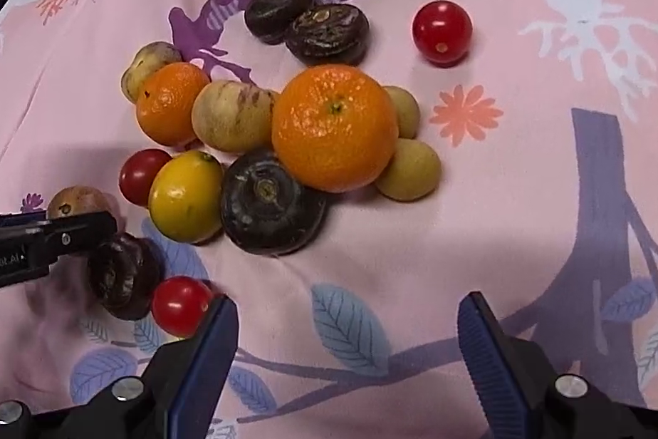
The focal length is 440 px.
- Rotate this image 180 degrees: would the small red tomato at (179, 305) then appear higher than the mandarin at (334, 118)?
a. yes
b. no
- a.
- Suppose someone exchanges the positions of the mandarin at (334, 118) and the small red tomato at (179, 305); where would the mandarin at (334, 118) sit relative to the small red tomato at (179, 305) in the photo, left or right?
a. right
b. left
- b.
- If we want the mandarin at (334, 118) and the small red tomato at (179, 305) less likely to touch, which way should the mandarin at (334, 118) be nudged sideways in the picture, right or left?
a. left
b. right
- b.
